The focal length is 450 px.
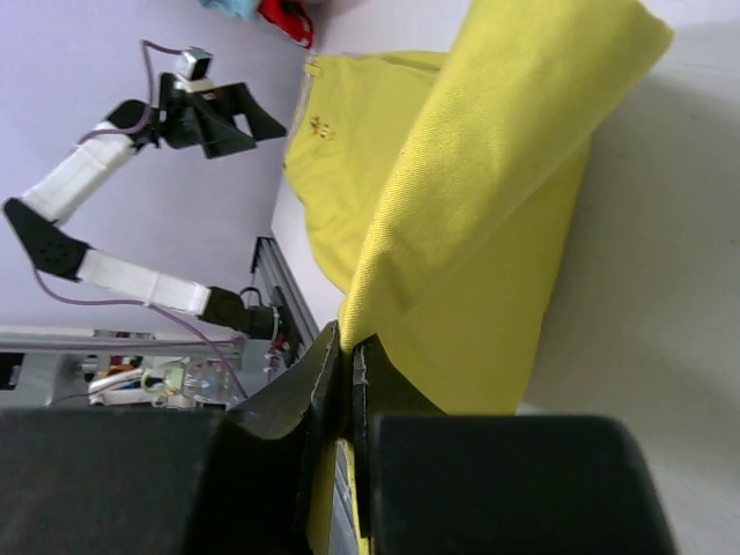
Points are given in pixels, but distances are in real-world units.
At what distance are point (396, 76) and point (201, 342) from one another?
887mm

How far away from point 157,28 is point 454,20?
67.0 cm

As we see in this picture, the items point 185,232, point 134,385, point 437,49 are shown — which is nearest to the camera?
point 437,49

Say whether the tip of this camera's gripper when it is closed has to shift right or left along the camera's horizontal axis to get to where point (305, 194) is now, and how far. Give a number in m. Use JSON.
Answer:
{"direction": "left", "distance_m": 0.086}

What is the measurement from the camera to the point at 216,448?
0.042 meters

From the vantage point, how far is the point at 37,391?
1.110 meters

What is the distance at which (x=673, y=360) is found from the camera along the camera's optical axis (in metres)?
0.223

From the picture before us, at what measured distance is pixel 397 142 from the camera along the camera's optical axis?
18.54 inches

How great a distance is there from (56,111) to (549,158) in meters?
0.977

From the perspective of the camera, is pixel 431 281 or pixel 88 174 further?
pixel 88 174

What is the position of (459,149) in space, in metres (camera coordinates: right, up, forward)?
(0.030, 0.045, 0.152)

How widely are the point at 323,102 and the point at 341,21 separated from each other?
0.181m

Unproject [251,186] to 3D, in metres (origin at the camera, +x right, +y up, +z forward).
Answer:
(-0.272, 0.224, 1.035)

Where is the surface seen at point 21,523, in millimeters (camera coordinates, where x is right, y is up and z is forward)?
(-23, -16, 30)

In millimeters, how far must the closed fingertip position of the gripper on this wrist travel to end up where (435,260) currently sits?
37

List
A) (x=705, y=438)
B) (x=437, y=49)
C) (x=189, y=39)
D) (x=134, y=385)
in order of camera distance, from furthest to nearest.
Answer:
1. (x=134, y=385)
2. (x=189, y=39)
3. (x=437, y=49)
4. (x=705, y=438)

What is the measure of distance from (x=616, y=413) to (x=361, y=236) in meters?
0.323

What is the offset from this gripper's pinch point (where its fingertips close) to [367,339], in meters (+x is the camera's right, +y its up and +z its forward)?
(0.005, 0.000, -0.016)

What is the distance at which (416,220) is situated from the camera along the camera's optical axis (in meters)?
0.145

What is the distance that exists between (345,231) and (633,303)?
1.145ft

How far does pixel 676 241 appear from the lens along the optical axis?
228mm

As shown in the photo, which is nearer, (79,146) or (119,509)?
(119,509)

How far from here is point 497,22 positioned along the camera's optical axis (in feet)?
0.537

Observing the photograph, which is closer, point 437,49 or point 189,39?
point 437,49

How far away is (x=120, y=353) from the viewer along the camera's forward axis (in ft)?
3.418

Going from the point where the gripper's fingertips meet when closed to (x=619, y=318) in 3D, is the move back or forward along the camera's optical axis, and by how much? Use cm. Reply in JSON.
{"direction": "forward", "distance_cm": 10.2}

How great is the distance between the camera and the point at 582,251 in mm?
278
